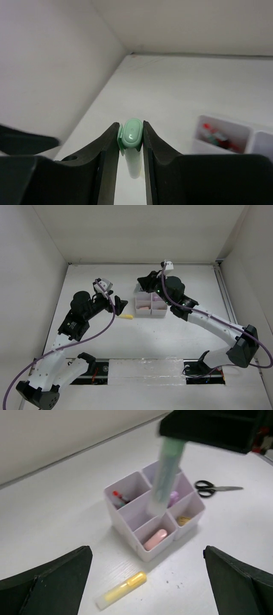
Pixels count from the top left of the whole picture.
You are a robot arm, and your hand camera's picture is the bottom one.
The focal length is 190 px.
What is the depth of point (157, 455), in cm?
64.2
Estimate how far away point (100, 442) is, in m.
0.662
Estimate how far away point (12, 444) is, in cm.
49.6
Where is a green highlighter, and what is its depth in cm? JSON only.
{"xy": [166, 475], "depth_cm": 20.8}
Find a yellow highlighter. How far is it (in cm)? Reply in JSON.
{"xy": [120, 590], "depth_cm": 40.9}
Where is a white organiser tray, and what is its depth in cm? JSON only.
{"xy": [125, 524], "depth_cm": 38.6}
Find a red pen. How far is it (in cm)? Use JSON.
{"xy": [121, 496], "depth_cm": 41.1}
